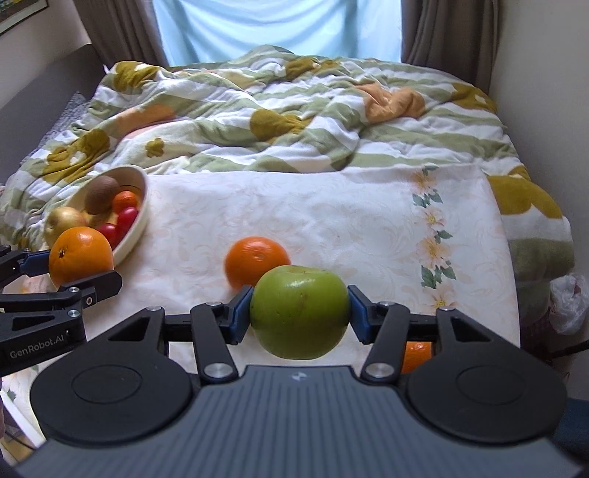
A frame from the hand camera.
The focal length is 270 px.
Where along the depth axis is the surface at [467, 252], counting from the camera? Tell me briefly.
Depth: 9.3 inches.

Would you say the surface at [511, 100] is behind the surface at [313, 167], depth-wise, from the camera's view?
yes

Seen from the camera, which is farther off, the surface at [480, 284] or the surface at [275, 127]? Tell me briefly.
The surface at [275, 127] is deeper.

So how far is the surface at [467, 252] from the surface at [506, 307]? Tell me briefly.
Just about 2.8 inches.

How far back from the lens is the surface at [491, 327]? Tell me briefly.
About 7.3 inches from the camera.

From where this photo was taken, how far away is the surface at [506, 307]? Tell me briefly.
The depth is 7.4 inches.

